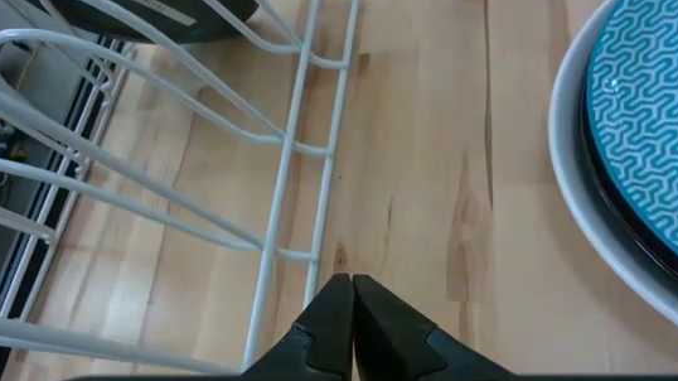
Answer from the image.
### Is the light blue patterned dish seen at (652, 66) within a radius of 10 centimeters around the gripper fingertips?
No

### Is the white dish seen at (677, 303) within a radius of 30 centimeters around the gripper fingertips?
Yes

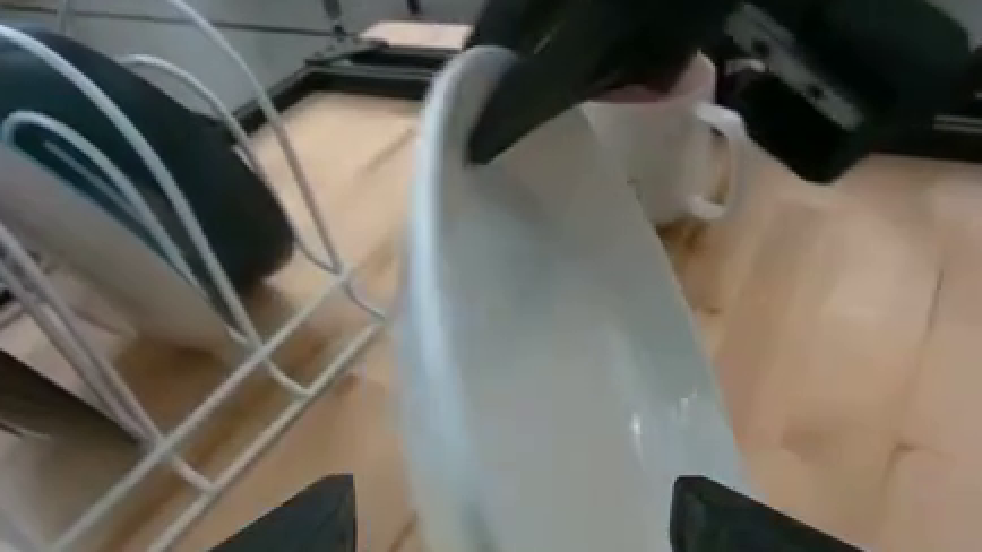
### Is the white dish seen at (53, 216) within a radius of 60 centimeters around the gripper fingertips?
Yes

